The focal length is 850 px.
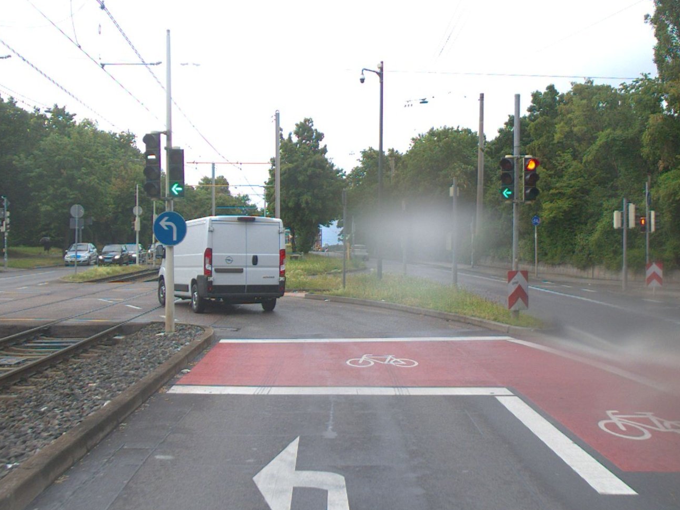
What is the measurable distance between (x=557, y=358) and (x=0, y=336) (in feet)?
36.9

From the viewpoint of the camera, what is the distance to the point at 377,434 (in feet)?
23.3

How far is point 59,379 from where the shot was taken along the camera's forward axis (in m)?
10.9

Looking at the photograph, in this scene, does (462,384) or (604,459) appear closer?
(604,459)

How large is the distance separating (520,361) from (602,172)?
3473 centimetres

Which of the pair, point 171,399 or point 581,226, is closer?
point 171,399

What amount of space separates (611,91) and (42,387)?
36.4 meters

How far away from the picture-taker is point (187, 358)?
36.4 feet

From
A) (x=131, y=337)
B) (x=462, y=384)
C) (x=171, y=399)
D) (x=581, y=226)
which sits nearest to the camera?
(x=171, y=399)

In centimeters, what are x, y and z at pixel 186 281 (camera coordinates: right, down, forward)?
(-386, 64, 2149)

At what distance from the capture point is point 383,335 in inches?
607

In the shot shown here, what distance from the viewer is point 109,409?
7.34 m

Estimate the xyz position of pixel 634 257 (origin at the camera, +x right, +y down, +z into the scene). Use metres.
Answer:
(13.40, 0.12, 38.59)

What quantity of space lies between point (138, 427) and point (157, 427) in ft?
0.63

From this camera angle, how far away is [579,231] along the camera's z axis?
43585 millimetres

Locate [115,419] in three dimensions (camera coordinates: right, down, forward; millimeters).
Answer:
(-1869, 1313, 7145)

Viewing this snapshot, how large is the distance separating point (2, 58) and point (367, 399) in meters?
14.0

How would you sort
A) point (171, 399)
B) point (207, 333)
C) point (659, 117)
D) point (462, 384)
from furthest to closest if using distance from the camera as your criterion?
point (659, 117) → point (207, 333) → point (462, 384) → point (171, 399)

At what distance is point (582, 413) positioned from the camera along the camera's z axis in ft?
26.8

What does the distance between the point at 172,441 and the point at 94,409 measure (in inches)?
45.1

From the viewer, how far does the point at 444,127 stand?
75.7 meters

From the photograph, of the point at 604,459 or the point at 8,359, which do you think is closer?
the point at 604,459

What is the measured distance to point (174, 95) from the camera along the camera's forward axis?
15.3 metres
